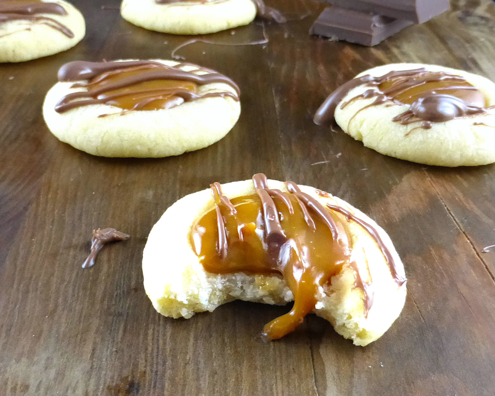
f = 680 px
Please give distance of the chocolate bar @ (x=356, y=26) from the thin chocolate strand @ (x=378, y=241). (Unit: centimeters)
13.4 centimeters

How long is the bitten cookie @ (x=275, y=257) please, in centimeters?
5.6 centimeters

